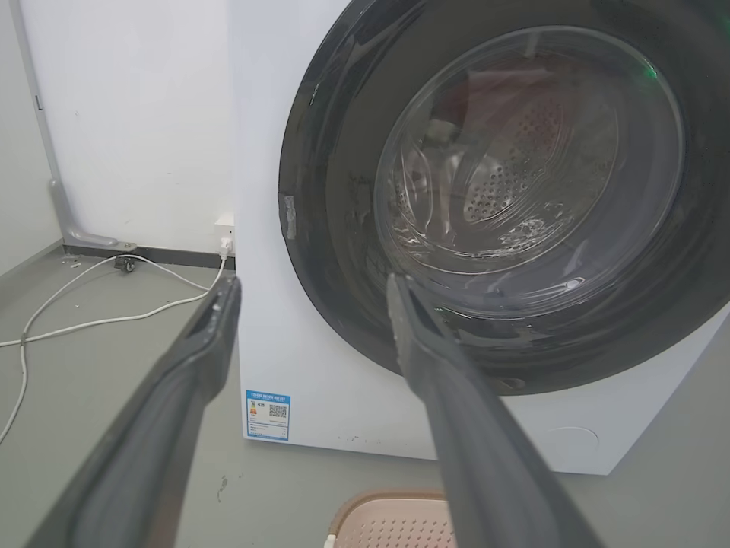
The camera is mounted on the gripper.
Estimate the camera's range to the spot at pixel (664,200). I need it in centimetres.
41.4
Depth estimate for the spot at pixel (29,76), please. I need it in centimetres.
82.3
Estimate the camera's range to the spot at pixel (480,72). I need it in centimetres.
37.1
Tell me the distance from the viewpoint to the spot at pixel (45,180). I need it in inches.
37.3
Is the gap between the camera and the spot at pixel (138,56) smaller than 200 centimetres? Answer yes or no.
Yes.
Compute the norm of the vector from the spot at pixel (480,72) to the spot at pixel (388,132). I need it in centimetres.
10.5
